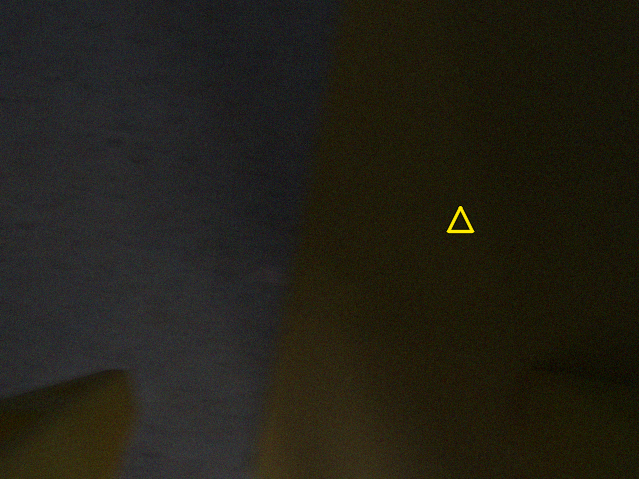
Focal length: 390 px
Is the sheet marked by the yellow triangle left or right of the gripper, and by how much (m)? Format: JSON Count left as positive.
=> {"left_m": -0.030}
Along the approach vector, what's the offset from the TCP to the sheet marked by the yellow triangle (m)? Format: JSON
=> {"value_m": 0.012}
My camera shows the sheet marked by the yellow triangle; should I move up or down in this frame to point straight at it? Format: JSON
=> {"value": "up"}
